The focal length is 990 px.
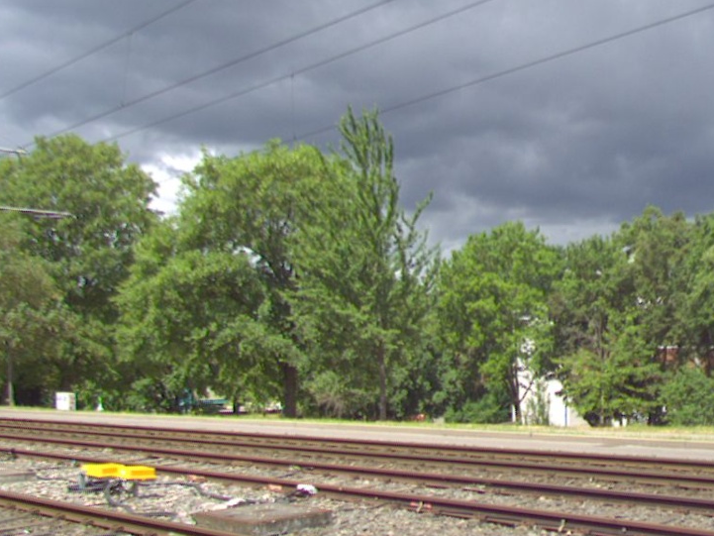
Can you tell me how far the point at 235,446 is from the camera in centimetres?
1884

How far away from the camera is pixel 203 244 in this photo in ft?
159

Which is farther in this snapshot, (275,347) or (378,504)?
(275,347)

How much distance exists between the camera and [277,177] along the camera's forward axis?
4696 centimetres

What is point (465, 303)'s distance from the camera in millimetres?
76263

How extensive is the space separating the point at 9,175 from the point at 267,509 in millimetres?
59440

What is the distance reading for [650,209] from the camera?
64909 millimetres

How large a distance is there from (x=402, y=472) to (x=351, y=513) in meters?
3.87

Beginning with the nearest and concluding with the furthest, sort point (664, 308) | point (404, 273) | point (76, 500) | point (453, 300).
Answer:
point (76, 500) < point (404, 273) < point (664, 308) < point (453, 300)

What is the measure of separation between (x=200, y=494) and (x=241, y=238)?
3827 centimetres

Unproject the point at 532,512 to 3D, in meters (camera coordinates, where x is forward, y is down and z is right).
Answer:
(10.10, 2.49, 1.84)

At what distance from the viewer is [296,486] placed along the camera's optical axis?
11.7 meters

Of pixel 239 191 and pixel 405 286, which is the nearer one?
pixel 405 286

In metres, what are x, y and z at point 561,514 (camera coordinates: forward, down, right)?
(9.70, 2.43, 2.07)

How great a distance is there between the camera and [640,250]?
58346 millimetres

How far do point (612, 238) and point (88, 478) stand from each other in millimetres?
55508

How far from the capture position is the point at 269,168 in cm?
4579

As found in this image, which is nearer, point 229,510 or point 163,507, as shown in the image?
point 229,510

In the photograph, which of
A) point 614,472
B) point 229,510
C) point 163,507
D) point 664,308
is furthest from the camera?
point 664,308

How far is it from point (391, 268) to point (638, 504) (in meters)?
27.6

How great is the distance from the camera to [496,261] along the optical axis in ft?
244

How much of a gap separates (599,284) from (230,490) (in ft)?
162

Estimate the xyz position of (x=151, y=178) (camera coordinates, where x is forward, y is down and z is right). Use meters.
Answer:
(67.45, -5.43, -12.90)
